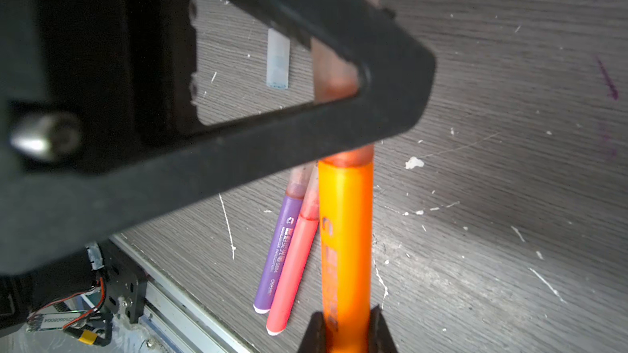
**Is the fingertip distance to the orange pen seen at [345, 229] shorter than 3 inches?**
Yes.

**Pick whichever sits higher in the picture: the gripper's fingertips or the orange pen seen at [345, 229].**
The orange pen seen at [345, 229].

